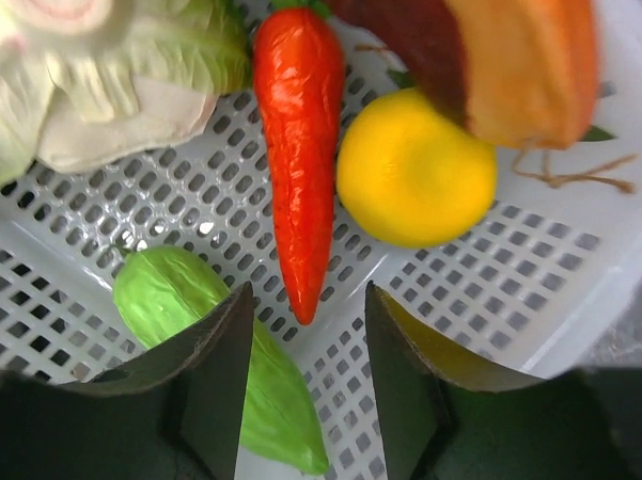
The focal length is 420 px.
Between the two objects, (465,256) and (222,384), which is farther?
(465,256)

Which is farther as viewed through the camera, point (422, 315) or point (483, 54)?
point (422, 315)

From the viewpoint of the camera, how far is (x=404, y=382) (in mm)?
91

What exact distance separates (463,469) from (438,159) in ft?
0.446

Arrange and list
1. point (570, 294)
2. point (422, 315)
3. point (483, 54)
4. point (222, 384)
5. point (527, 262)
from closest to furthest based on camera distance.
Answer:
1. point (222, 384)
2. point (483, 54)
3. point (570, 294)
4. point (527, 262)
5. point (422, 315)

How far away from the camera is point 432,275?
0.214 metres

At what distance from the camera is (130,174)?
21.3cm

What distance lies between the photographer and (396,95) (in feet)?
0.586

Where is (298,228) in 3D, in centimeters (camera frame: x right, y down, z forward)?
(-1.1, -0.5, 19.7)

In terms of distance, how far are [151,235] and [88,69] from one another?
0.100 metres

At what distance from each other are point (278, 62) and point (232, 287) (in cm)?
12.0

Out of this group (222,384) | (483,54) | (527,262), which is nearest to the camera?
(222,384)

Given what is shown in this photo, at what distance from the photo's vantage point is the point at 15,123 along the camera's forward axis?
0.138 metres

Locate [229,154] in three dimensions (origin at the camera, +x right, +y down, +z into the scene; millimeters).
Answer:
(-48, -45, 218)

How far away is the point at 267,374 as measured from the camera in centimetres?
17.8

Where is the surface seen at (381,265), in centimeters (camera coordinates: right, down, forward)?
(3.5, 1.4, 24.0)

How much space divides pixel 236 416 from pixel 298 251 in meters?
0.095

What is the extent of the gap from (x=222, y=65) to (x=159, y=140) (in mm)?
40

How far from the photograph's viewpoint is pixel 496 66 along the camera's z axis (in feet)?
0.420

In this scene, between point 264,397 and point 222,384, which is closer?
point 222,384

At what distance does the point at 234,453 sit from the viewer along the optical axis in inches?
4.50

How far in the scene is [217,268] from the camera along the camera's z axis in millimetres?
227

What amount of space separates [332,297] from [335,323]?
0.050 ft
